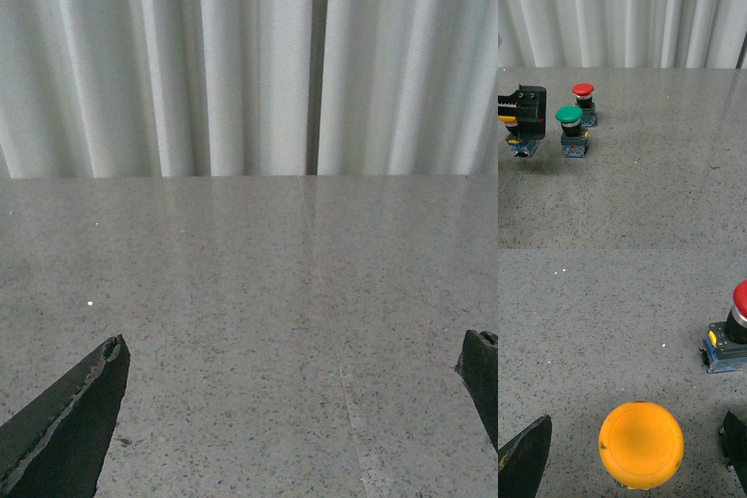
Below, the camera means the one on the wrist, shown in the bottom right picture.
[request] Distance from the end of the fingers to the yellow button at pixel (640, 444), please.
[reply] 18 mm
